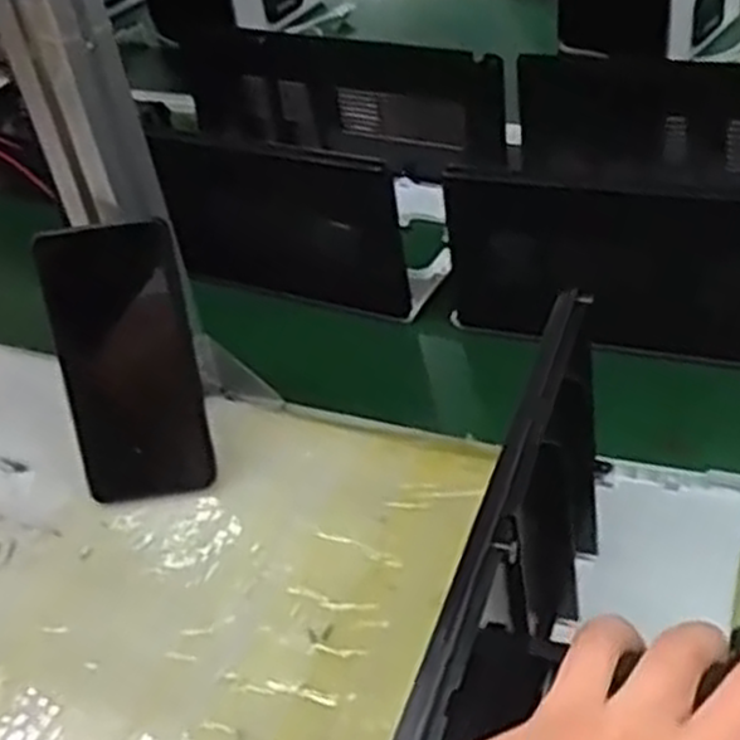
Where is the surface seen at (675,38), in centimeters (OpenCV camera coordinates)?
(31.5, -34.3, 96.0)

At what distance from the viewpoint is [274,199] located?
0.640 meters

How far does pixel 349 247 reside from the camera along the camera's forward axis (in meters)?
0.682

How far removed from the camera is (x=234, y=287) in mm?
656

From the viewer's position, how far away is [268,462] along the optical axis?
60.9cm

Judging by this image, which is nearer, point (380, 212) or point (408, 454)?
point (408, 454)

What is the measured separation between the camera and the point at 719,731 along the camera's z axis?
290mm

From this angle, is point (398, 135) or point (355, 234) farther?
point (398, 135)

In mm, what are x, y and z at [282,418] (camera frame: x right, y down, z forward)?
(-57, 31, 650)

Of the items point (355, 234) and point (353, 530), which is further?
point (355, 234)

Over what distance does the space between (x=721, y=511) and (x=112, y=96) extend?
1.326 ft

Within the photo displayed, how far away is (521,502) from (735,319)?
0.972ft

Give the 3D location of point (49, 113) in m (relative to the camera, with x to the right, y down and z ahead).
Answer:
(-0.169, -0.136, 0.526)

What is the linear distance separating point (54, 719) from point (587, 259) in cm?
40.5

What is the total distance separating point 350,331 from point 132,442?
170mm

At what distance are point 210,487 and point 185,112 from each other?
0.512m

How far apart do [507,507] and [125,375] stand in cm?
29.4

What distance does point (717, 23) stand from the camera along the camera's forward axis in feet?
3.406

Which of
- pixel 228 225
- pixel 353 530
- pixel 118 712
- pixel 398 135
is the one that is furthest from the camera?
pixel 398 135

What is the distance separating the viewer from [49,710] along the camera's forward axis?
50.7 centimetres

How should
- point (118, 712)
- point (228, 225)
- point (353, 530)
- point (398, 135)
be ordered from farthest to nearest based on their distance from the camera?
point (398, 135) → point (228, 225) → point (353, 530) → point (118, 712)

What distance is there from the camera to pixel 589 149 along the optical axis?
2.575 feet

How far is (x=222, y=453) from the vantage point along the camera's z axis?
610 millimetres
